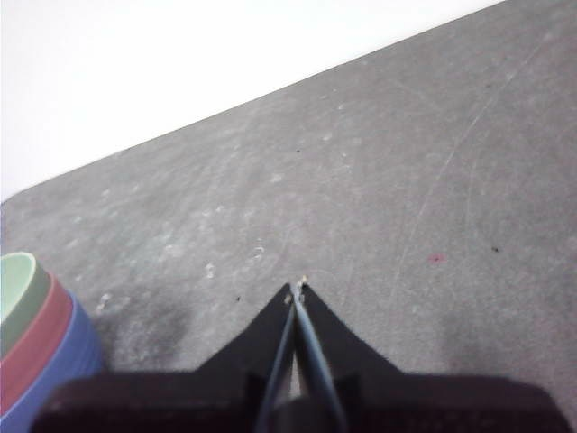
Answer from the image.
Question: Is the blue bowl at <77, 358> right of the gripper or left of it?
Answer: left

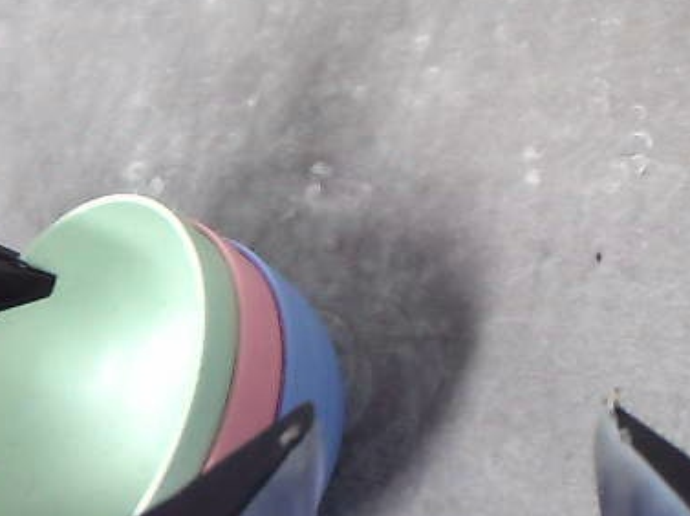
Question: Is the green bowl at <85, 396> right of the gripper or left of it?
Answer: left

